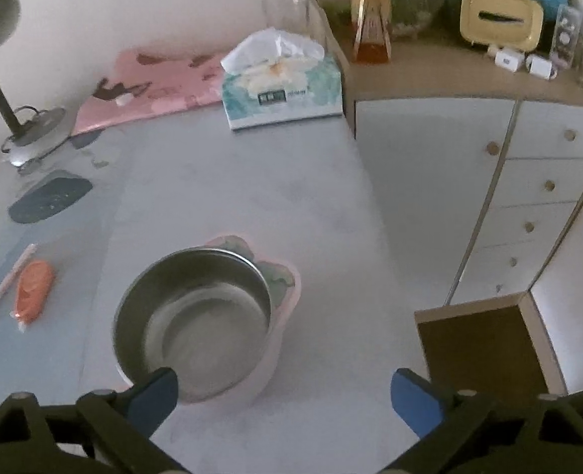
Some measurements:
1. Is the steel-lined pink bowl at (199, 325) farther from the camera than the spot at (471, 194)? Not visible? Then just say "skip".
No.
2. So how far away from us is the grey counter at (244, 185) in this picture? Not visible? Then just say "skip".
447 millimetres.
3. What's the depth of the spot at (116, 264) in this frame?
393 millimetres.
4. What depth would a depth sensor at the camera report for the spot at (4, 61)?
645 millimetres.
